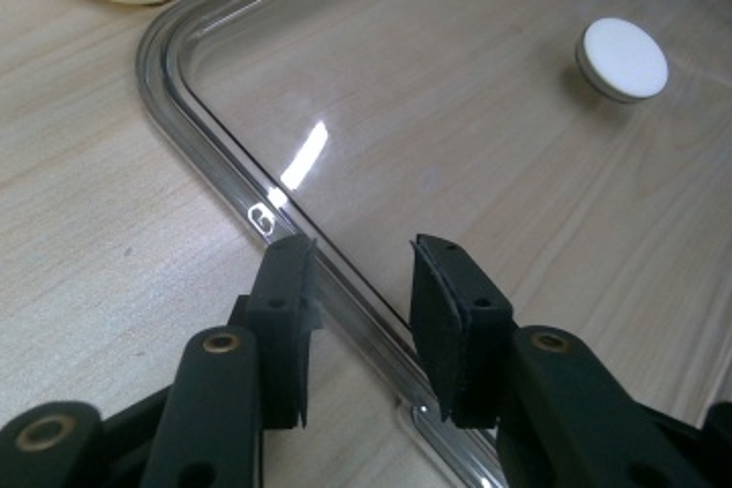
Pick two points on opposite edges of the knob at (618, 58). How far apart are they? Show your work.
Actual size ~ 3.6 cm
Edges: (581, 34), (661, 87)
Size in the image = sqrt((661 - 581)**2 + (87 - 34)**2) = 96 px
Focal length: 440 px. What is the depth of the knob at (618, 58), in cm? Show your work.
Distance from the camera = focal length * actual size / size in the image = 440 * 3.6 / 96 = 16.5 cm
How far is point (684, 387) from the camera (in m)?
0.14
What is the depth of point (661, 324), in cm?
14.6
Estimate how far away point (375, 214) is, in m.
0.13
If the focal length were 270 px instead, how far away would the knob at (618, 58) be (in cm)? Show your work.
Distance from the camera = focal length * actual size / size in the image = 270 * 3.6 / 96 = 10.1 cm
